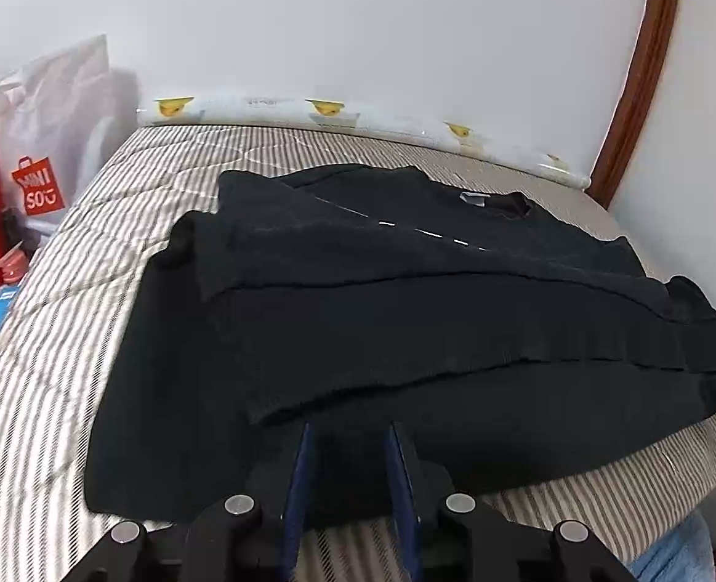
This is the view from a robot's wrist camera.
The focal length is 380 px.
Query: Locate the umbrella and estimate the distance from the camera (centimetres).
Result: I can't see the umbrella here.
